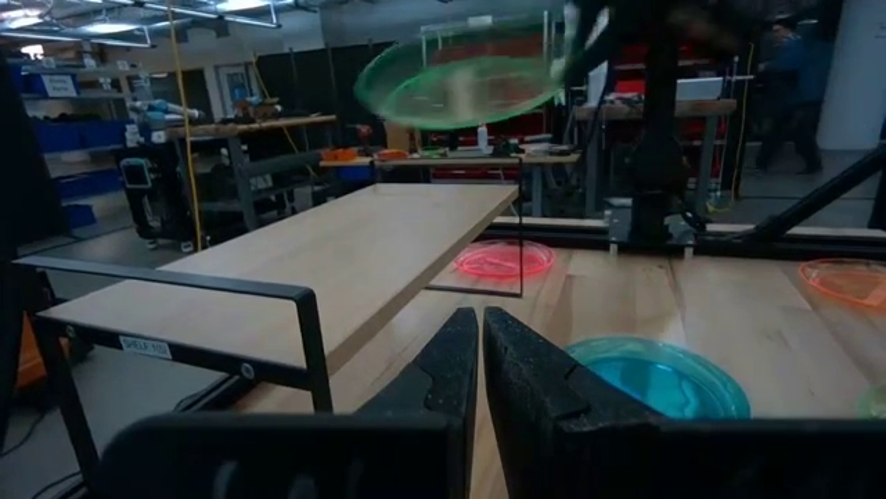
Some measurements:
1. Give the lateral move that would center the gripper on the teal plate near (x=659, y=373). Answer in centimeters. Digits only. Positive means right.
17.5
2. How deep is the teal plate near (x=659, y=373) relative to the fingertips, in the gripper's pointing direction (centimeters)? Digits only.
23.5
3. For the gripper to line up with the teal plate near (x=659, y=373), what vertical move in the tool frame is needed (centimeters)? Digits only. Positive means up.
-17.4
